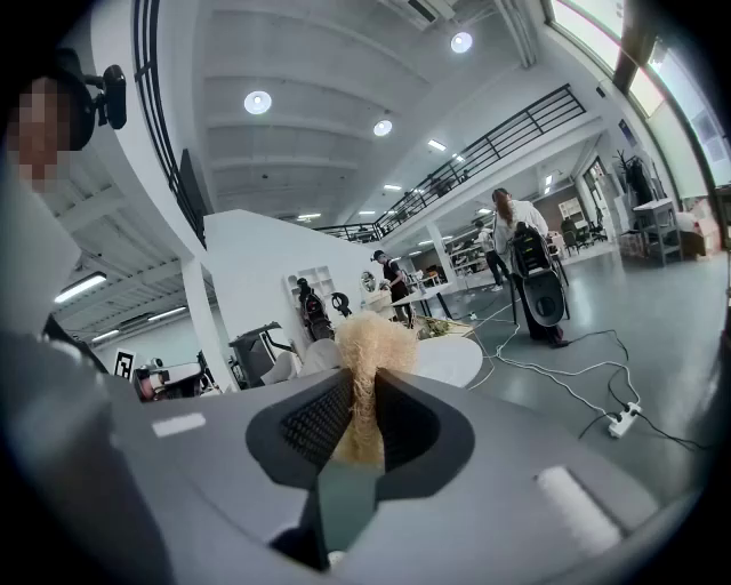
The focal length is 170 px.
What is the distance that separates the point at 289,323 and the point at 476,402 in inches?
139.46

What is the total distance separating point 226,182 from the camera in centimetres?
419.1

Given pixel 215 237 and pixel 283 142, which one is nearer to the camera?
pixel 215 237

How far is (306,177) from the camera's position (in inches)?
218.77

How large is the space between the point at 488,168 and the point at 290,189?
640.4 cm

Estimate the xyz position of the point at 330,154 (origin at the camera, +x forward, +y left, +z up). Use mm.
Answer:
(5059, 1190, 4451)

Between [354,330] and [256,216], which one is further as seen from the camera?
[256,216]

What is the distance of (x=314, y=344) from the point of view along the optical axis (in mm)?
1452

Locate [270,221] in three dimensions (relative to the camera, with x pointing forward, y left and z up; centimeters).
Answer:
(339.9, 209.3, 139.6)

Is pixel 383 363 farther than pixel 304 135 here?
No

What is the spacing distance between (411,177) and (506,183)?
420.7 cm

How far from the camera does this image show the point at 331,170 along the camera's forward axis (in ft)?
18.571

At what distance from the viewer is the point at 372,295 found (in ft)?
13.604

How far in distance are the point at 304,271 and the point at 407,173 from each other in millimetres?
5856

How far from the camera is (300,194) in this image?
6.258 m

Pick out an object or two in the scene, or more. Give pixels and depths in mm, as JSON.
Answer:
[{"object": "table", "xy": [454, 359], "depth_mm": 705}, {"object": "scrubber", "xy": [371, 350], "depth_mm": 104}]

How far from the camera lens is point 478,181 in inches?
137.84

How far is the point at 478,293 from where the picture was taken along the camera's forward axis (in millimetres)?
3798
